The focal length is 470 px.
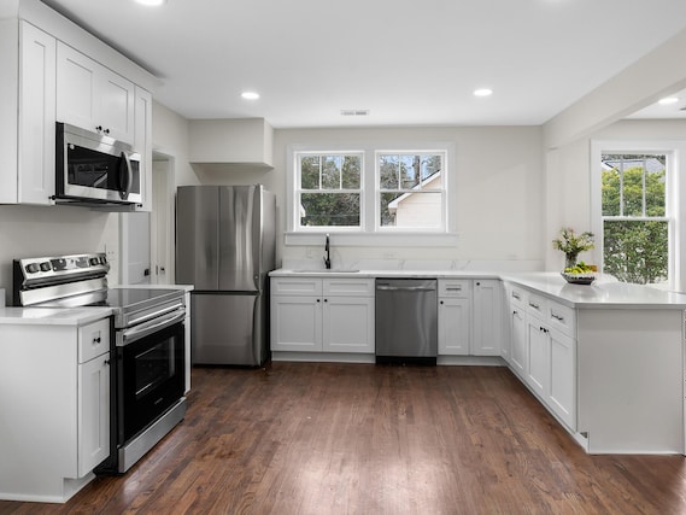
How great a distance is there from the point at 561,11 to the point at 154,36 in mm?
2376

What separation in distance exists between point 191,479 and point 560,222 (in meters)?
4.26

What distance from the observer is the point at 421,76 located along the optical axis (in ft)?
11.8

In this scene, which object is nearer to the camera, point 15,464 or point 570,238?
point 15,464

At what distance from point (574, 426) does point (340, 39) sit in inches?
108

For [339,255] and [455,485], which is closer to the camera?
[455,485]

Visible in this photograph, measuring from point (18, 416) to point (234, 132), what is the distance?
337 cm

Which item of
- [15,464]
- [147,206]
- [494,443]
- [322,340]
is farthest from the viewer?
[322,340]

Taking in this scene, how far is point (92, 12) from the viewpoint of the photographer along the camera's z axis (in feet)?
8.54

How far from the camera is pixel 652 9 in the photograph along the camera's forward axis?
8.24ft

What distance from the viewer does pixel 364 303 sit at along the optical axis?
4.68 m

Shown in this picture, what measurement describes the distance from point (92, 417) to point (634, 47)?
3843mm

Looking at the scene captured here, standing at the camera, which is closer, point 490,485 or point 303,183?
point 490,485

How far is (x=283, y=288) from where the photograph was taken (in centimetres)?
476

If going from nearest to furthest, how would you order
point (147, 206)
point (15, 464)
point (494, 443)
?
1. point (15, 464)
2. point (494, 443)
3. point (147, 206)

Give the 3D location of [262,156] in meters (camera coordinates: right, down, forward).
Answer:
(-0.83, -1.05, 4.90)

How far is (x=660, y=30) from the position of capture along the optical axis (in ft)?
9.12

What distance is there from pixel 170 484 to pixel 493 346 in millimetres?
3202

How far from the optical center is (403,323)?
4605 mm

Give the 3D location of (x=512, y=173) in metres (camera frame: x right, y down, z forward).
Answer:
(1.86, -0.92, 5.14)

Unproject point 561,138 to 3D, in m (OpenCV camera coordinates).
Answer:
(2.13, -1.16, 4.58)

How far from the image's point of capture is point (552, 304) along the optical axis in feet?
10.3

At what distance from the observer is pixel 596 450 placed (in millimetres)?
2716
